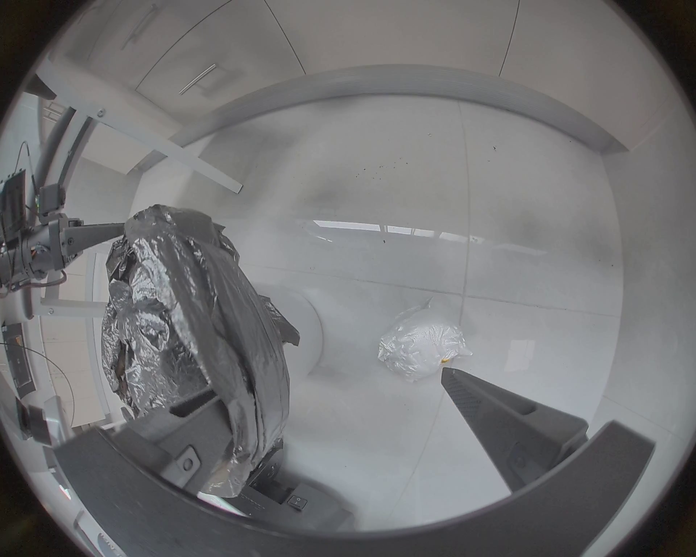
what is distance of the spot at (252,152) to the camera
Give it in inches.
16.4 in
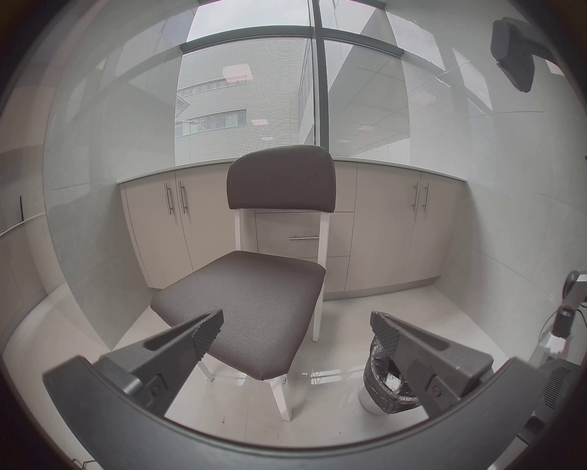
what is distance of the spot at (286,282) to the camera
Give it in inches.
16.1 in
